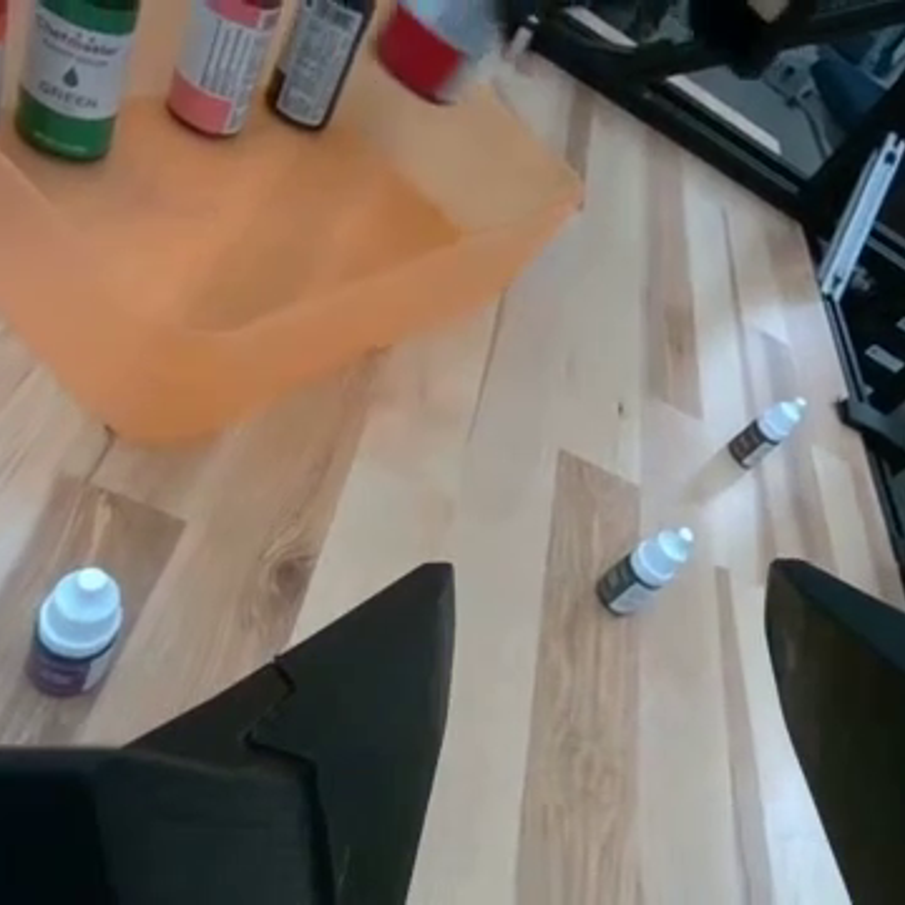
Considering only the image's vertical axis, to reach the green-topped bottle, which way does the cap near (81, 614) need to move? Up
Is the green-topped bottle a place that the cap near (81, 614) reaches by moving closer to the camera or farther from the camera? Farther
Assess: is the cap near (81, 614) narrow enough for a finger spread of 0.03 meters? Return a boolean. True
